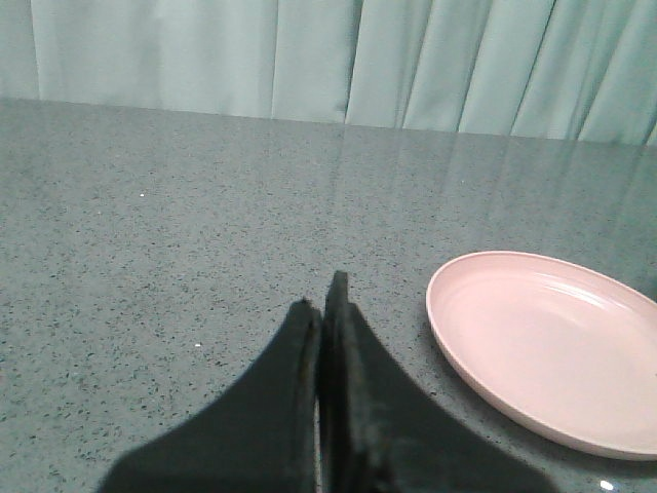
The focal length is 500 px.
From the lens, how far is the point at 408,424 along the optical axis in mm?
68

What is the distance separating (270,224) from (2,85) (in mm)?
467

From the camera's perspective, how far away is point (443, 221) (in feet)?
1.739

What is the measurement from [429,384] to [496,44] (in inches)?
23.68

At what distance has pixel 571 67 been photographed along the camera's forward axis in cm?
79.7

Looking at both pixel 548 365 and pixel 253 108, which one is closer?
pixel 548 365

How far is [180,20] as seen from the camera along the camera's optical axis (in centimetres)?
67.2

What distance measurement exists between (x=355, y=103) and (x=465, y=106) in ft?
0.596

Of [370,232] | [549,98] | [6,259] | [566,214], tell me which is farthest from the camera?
[549,98]

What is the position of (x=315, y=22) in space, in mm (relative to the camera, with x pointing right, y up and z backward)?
(-19, 278, -697)

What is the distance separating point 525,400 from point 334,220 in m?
0.245

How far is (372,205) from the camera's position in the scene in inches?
21.26

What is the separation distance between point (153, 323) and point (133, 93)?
472 mm

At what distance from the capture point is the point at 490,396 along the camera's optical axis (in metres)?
0.290

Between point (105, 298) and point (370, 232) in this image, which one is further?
point (370, 232)

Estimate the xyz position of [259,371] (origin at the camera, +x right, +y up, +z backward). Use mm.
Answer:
(-12, -25, -86)

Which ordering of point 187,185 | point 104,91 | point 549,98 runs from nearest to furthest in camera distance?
point 187,185, point 104,91, point 549,98

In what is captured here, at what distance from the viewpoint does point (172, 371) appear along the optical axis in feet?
1.004

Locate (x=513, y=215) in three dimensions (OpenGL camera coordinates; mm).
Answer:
(206, 10, -565)

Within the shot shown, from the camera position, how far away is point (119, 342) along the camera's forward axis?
0.321m

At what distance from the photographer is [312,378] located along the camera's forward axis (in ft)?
0.315

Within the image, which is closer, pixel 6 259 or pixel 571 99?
pixel 6 259

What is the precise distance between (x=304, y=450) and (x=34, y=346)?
30.3 centimetres
